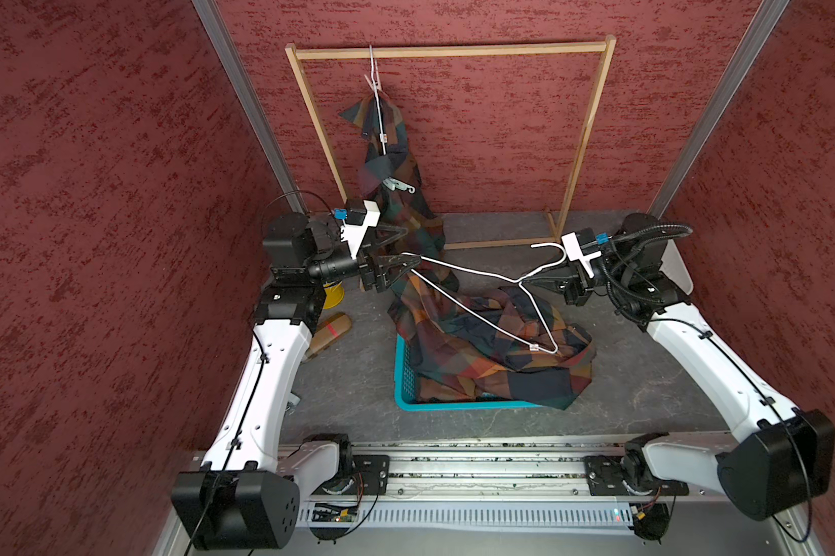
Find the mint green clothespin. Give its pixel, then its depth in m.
(392, 183), 0.701 m
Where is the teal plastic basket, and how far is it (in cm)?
(406, 382), 80.9 cm
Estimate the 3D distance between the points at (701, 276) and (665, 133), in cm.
41.4
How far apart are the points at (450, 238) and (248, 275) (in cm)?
57.5
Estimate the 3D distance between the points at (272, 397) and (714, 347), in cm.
56.3
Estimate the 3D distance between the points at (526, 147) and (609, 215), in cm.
40.7
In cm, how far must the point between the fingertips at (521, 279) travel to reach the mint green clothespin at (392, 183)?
30.5
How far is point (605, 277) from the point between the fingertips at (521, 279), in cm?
13.6
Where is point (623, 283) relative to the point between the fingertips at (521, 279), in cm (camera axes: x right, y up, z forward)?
15.5, -0.2, -3.9
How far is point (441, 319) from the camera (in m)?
0.78
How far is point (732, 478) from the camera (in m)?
0.45
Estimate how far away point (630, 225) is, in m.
0.56
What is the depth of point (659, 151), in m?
1.08
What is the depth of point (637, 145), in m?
1.05
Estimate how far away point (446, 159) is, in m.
1.08
